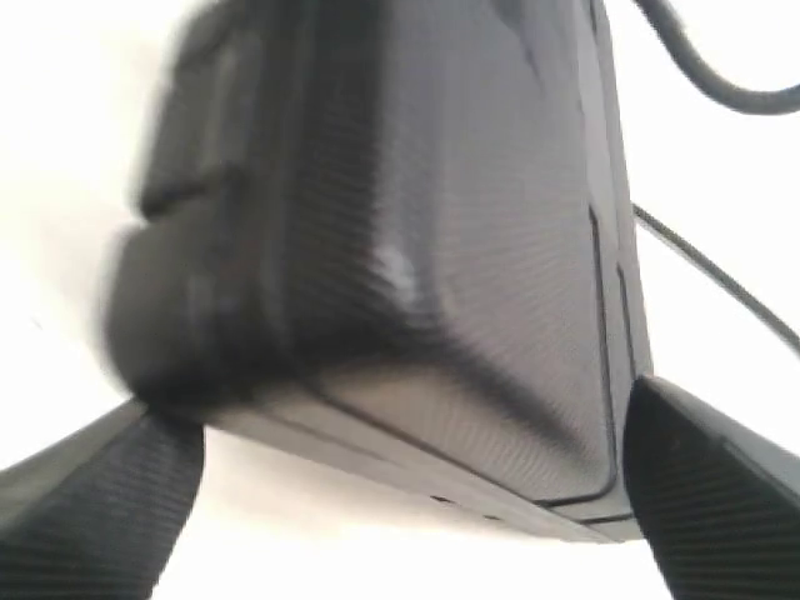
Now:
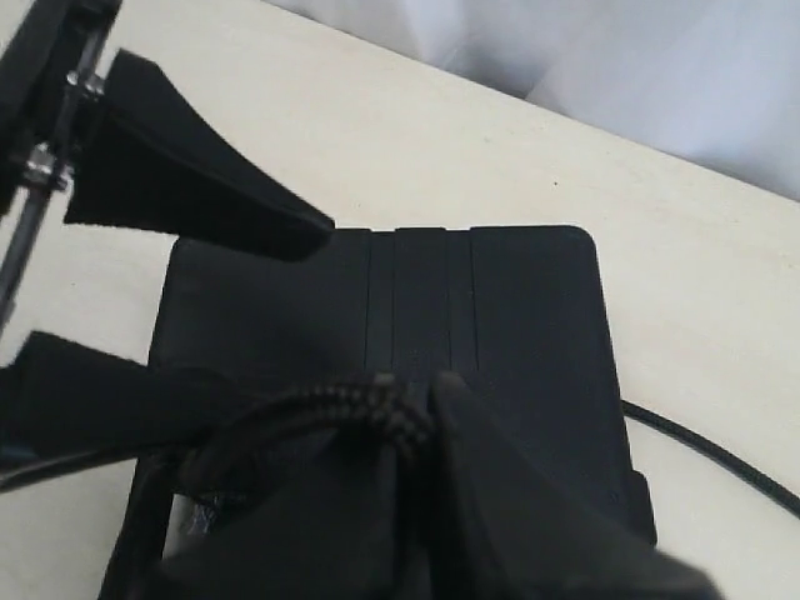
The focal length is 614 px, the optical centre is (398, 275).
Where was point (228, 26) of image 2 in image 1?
out of view
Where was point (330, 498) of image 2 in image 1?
on the gripper
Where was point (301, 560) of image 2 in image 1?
on the gripper
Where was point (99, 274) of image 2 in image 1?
out of view
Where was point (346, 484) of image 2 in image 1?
on the gripper
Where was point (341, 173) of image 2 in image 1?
out of view
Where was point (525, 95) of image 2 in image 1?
out of view
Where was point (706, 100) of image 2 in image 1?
out of view
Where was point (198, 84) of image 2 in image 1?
out of view
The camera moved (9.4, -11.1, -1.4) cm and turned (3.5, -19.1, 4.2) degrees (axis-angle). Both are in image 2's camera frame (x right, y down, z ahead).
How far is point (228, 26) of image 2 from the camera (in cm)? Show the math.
In image 1: out of view, so can't triangulate
Estimated depth ≈ 49.7 cm
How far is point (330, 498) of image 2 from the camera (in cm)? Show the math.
In image 1: it moves with the camera, so can't triangulate
Estimated depth ≈ 7.2 cm
